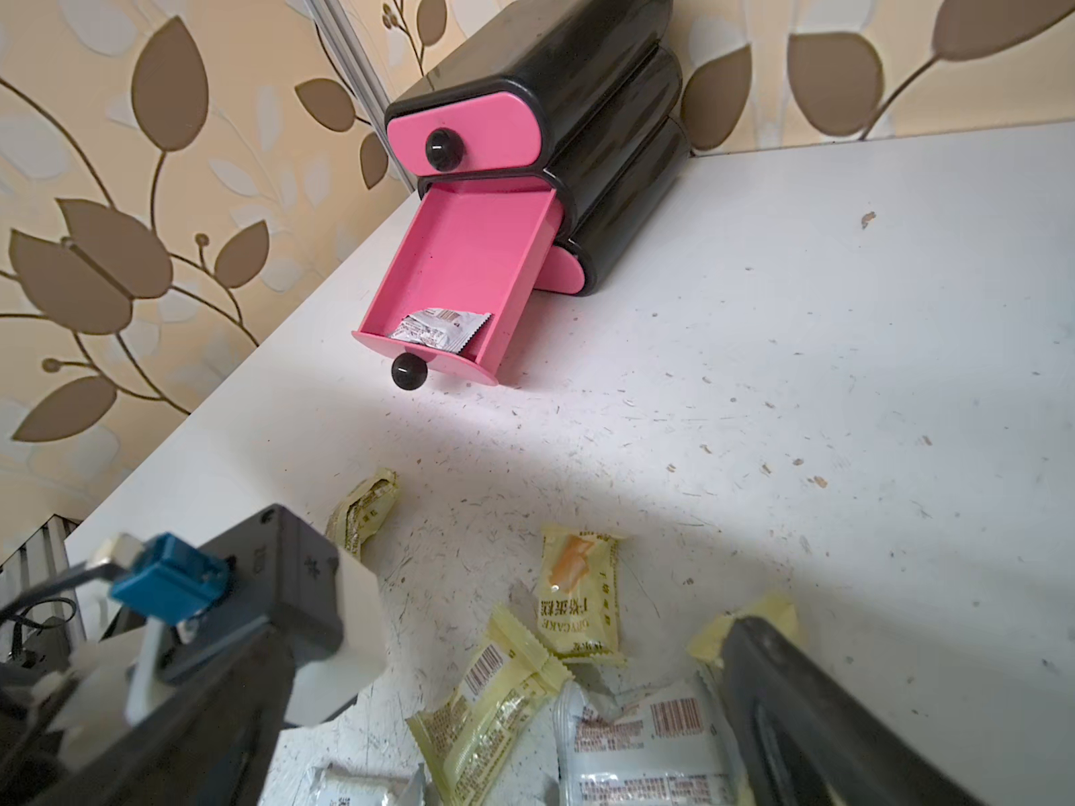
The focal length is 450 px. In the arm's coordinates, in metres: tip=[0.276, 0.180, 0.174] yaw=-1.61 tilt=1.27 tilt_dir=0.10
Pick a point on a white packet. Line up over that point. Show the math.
White packet: at (650, 757)
Spot straight below the gripper: (637, 767)
Error right in the picture: about 0.007 m
Error up in the picture: about 0.003 m
Picture right, in the arm's axes = (cos(yaw), sin(yaw)) = (cos(-1.61), sin(-1.61)) = (-0.039, -0.999)
Picture up, in the arm's axes = (-sin(yaw), cos(yaw)) = (0.999, -0.039)
Move = error right * picture right + error up * picture up = 0.007 * (-0.039, -0.999) + 0.003 * (0.999, -0.039) = (0.003, -0.007) m
Target = tip + move = (0.276, 0.180) + (0.003, -0.007) = (0.279, 0.173) m
Distance to move = sqrt(0.003^2 + (-0.007)^2) = 0.008 m
Lined up before moving (within 0.02 m)? 0.008 < 0.02, so yes
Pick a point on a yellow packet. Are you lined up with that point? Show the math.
Yellow packet: at (578, 614)
Spot straight below the gripper: (637, 767)
Error right in the picture: about -0.017 m
Error up in the picture: about 0.061 m
Picture right, in the arm's axes = (cos(yaw), sin(yaw)) = (cos(-1.61), sin(-1.61)) = (-0.039, -0.999)
Picture up, in the arm's axes = (-sin(yaw), cos(yaw)) = (0.999, -0.039)
Move = error right * picture right + error up * picture up = -0.017 * (-0.039, -0.999) + 0.061 * (0.999, -0.039) = (0.062, 0.015) m
Target = tip + move = (0.276, 0.180) + (0.062, 0.015) = (0.338, 0.195) m
Distance to move = sqrt(0.062^2 + 0.015^2) = 0.064 m
Lined up (within 0.02 m)? 0.064 >= 0.02, so no
